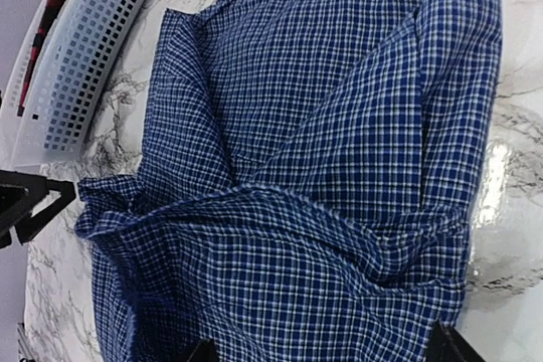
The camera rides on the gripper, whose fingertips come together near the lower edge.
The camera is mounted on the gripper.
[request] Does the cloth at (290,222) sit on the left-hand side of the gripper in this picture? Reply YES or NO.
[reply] YES
